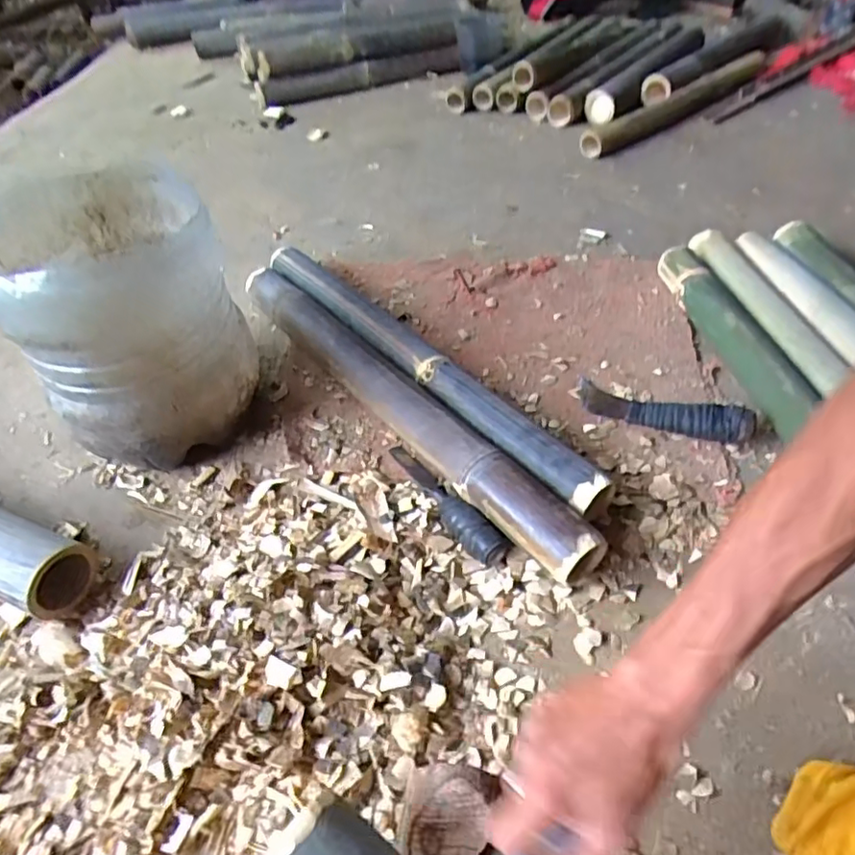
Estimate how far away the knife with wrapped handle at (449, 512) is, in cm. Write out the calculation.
Edges: (389, 450), (504, 559)
Actual size ~ 17.4 cm
Size in pixels = sqrt((504 - 389)**2 + (559 - 450)**2) = 158 px
Focal length ~ 610 px
Distance from the camera = focal length * actual size / size in pixels = 610 * 17.4 / 158 = 67.2 cm
